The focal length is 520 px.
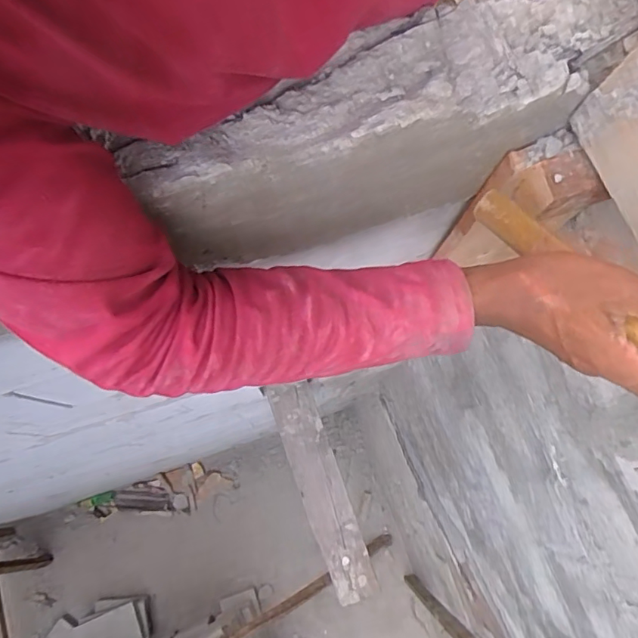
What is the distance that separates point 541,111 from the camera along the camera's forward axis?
1.285 ft

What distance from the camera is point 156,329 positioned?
1.029 feet

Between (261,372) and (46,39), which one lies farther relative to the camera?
(261,372)

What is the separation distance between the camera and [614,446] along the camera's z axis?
29.18 inches

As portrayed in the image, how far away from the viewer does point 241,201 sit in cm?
37.3

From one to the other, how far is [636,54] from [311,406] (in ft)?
3.69

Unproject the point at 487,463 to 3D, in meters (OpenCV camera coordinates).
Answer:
(0.411, 0.352, 1.261)

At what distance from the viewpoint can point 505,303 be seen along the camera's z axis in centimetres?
34.0

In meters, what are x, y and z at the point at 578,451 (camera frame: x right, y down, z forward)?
(0.423, 0.216, 0.840)

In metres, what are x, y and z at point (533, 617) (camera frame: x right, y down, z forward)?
(0.557, 0.777, 1.340)

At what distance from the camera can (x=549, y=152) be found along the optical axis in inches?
16.75

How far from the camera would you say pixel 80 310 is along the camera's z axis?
11.04 inches

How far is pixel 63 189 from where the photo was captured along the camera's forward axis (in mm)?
245

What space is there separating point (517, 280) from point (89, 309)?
0.851 feet

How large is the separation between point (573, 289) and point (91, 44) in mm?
290

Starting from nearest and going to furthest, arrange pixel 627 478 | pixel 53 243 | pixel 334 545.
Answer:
pixel 53 243
pixel 627 478
pixel 334 545

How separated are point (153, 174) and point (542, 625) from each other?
146.5 cm

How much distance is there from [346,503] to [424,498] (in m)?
0.88

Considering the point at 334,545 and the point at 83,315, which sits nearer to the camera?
the point at 83,315

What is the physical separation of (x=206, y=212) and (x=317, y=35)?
0.465 ft

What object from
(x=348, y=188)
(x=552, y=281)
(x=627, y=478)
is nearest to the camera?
(x=552, y=281)

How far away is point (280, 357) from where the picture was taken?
13.38 inches

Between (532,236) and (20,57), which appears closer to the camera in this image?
(20,57)
